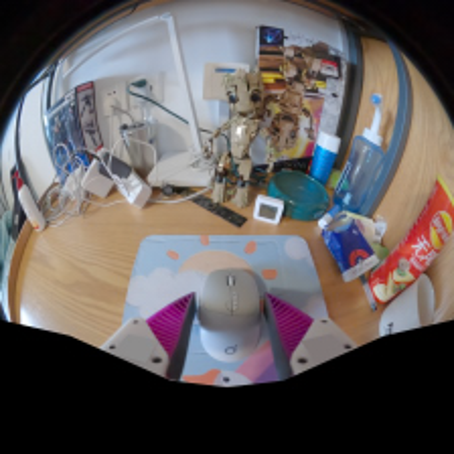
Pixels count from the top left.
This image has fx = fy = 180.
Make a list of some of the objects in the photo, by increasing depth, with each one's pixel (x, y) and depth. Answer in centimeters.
1. blue snack packet: [353, 254]; 21.7 cm
2. blue mouse pad: [167, 268]; 22.7 cm
3. blue plastic bottle: [363, 165]; 23.2 cm
4. white digital thermometer: [268, 209]; 27.4 cm
5. blue plastic bottle: [327, 146]; 27.6 cm
6. white power adapter: [94, 181]; 28.6 cm
7. teal round container: [305, 199]; 29.6 cm
8. white power adapter: [128, 181]; 29.9 cm
9. white desk lamp: [179, 171]; 35.4 cm

